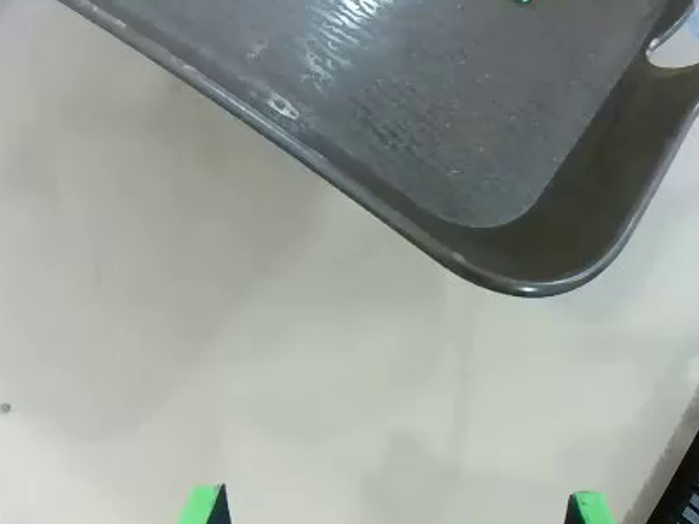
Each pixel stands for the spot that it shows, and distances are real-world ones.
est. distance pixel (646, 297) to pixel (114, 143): 0.271 m.
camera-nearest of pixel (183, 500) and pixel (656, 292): Pixel (183, 500).
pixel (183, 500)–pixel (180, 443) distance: 0.025 m.
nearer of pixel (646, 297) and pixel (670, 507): Pixel (670, 507).
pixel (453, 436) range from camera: 0.258 m.
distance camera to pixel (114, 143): 0.280 m.
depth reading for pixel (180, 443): 0.248 m.
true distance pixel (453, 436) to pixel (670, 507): 0.113 m.
